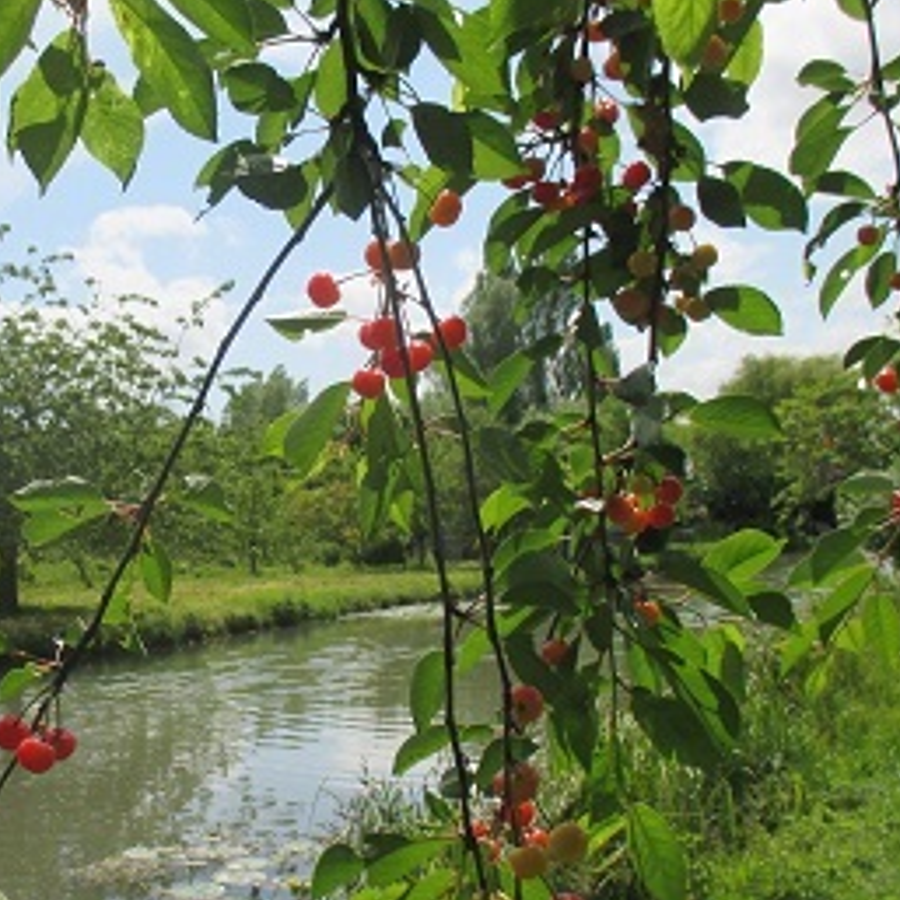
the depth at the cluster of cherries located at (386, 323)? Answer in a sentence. That's 1111 mm.
